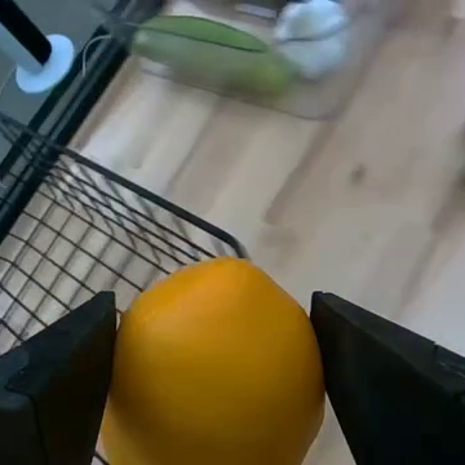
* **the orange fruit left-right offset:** Left: 0.002 metres.
